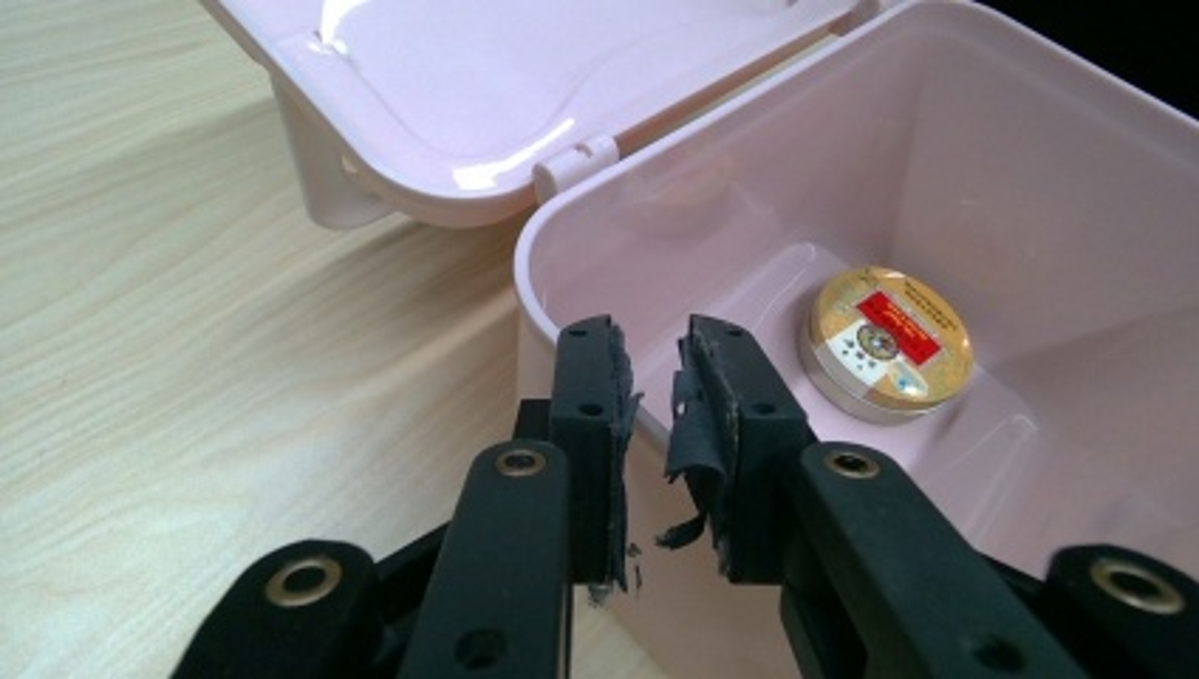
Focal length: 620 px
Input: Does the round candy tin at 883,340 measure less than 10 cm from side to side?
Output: yes
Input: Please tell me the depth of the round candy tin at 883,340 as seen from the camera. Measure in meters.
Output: approx. 0.259 m
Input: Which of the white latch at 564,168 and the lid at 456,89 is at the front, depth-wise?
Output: the white latch
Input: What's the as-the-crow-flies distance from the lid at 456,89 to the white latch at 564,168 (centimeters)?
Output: approx. 8.6 cm
